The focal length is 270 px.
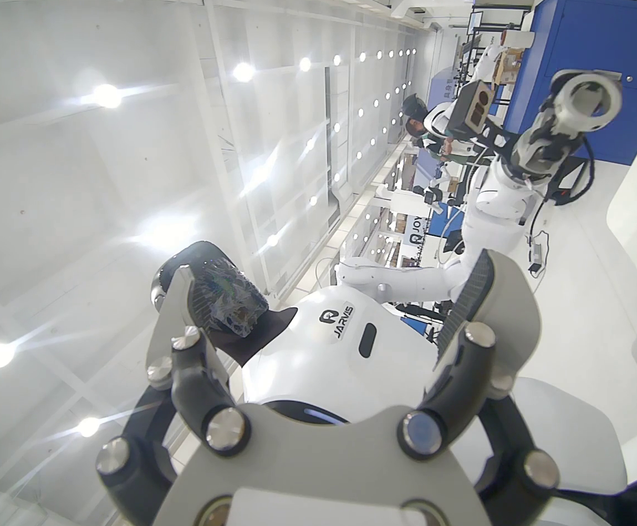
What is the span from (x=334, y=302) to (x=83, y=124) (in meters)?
3.62

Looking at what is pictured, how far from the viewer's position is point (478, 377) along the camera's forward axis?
0.07 m

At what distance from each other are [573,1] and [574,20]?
0.07 m

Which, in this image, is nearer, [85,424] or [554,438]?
[554,438]

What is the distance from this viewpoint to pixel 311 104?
532.9 cm

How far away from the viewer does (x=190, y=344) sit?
0.273 feet

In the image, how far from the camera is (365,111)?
6.98 metres

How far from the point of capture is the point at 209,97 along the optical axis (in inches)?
142.25

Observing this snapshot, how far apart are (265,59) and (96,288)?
431.2 cm

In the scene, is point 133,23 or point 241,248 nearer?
point 133,23

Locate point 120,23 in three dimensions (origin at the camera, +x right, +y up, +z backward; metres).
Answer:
(-2.175, 2.621, -2.554)

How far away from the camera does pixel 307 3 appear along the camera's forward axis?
4.68 meters

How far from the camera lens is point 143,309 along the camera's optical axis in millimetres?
3580

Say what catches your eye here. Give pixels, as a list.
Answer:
- metal ring (613,102)

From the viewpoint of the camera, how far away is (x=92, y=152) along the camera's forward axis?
271.9cm

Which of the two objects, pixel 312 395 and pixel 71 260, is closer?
pixel 312 395

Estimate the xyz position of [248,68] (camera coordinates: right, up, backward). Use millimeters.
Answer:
(-1076, 3081, -3973)

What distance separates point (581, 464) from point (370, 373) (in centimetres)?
35.0
